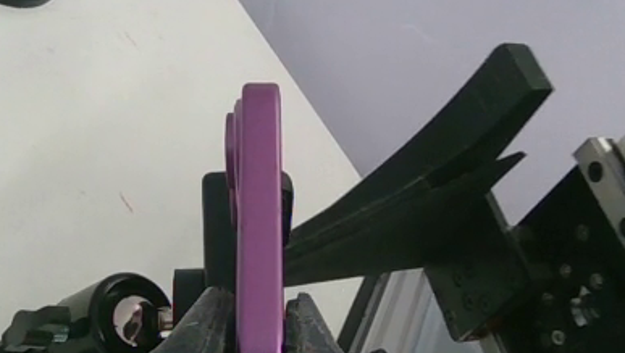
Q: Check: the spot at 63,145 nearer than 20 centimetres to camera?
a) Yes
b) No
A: b
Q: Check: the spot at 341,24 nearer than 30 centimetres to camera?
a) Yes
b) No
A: b
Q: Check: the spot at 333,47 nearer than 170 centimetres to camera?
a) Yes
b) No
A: a
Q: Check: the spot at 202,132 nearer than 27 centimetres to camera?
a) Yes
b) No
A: b
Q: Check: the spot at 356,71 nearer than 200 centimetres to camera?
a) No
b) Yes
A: b
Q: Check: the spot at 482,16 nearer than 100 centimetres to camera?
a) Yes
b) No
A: a
